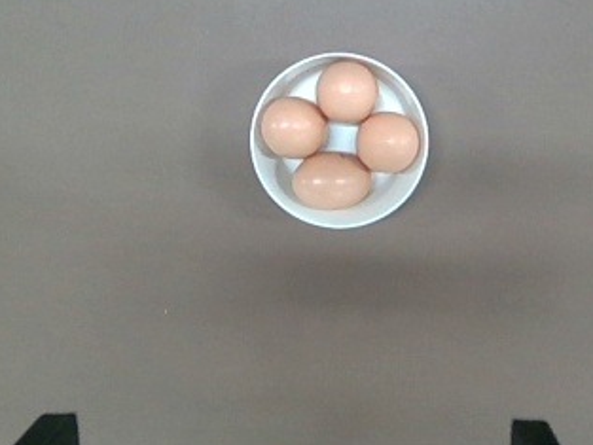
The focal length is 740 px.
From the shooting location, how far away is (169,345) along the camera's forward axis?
0.595m

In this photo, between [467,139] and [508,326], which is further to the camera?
[508,326]

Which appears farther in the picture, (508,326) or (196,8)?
(508,326)

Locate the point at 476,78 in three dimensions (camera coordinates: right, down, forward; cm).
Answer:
(12.9, -10.3, 51.2)

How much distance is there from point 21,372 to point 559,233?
17.25 inches

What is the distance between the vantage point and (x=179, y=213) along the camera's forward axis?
1.850 feet

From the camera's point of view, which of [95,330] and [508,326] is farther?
[95,330]

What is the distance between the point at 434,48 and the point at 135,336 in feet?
1.053

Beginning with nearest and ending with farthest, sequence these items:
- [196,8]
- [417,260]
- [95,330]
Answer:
[196,8] → [417,260] → [95,330]

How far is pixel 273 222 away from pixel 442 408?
200mm

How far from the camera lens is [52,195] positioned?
571 millimetres

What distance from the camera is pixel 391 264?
1.827ft

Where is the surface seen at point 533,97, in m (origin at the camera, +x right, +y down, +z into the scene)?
(0.170, -0.090, 0.511)

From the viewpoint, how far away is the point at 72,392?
2.020ft

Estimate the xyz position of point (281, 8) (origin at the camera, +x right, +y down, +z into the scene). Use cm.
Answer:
(-1.1, -15.2, 51.4)

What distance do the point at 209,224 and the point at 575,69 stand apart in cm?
29.2

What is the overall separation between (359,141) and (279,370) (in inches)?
8.06

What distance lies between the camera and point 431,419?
0.589m

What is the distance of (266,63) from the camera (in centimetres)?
52.6

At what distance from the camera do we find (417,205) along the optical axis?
21.36 inches

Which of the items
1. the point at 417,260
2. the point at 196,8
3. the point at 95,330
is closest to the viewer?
the point at 196,8

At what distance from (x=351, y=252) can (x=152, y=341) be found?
0.572 ft

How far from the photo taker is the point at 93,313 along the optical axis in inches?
23.40
